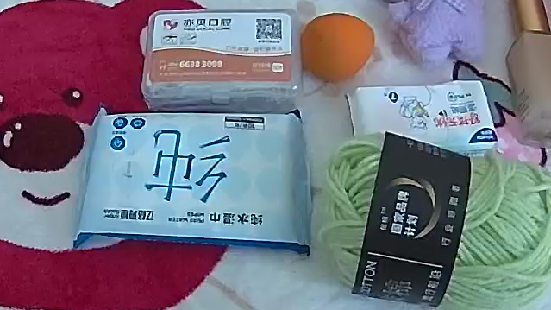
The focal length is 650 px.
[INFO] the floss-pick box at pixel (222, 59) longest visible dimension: 3.4 inches.
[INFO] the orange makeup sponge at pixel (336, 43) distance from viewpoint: 14.0 inches.
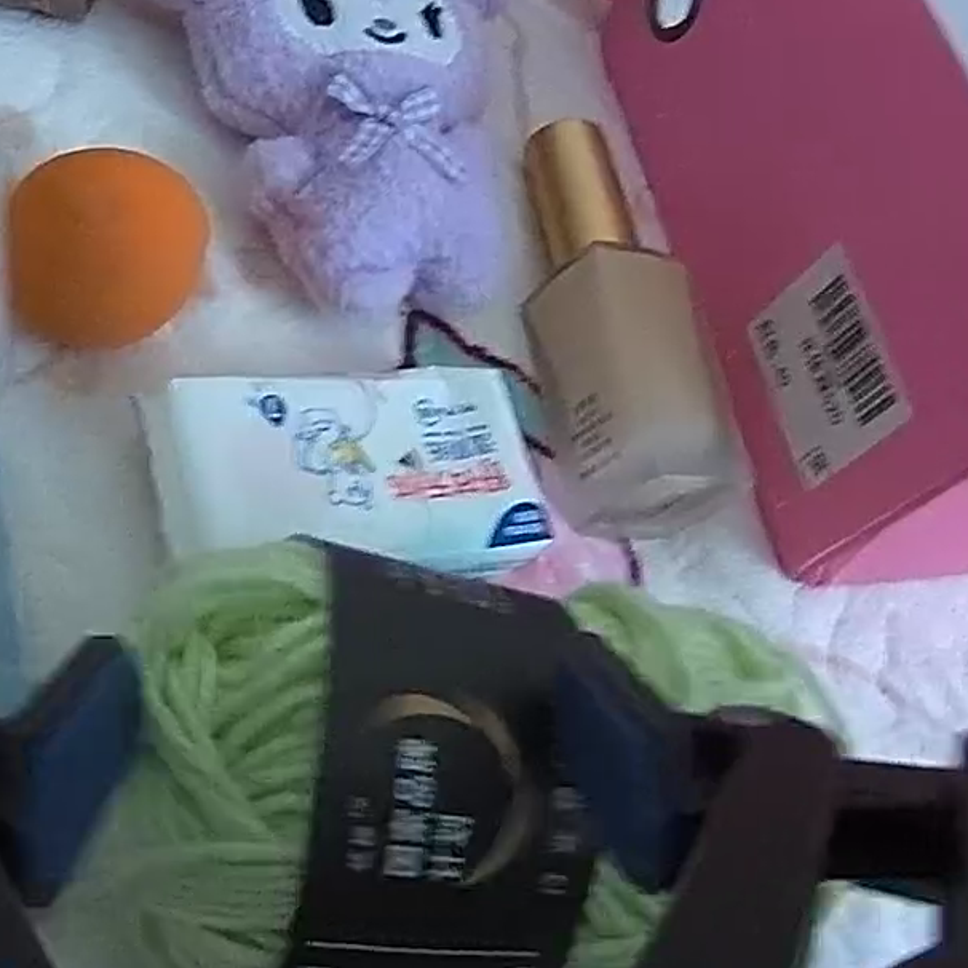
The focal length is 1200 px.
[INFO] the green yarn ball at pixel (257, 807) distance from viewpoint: 5.8 inches.
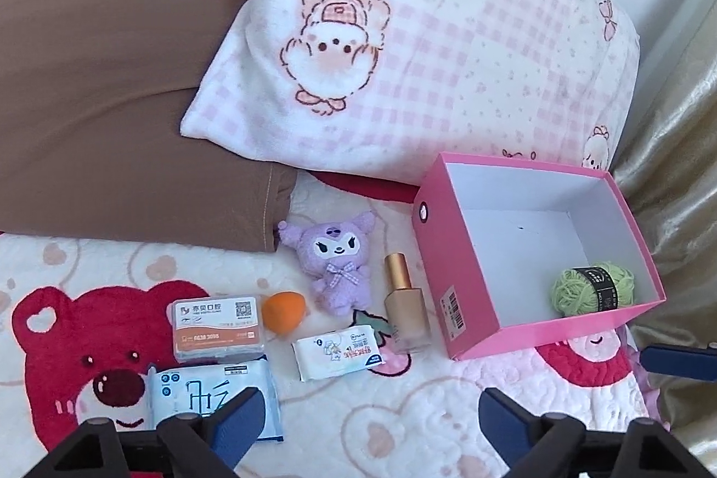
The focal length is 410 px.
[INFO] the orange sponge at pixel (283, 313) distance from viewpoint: 15.4 inches.
